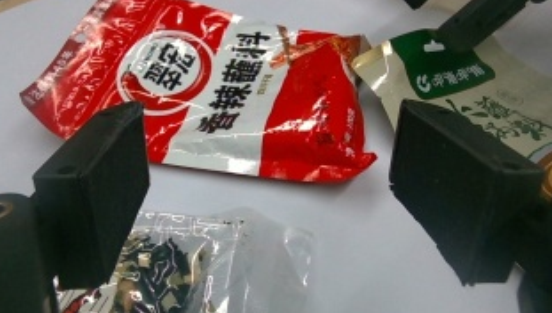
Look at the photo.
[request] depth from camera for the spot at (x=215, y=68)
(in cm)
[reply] 28.0cm
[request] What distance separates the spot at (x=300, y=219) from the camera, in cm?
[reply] 20.7cm
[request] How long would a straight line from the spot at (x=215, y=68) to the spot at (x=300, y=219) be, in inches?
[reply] 5.3in
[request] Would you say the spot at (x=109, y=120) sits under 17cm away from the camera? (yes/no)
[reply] Yes
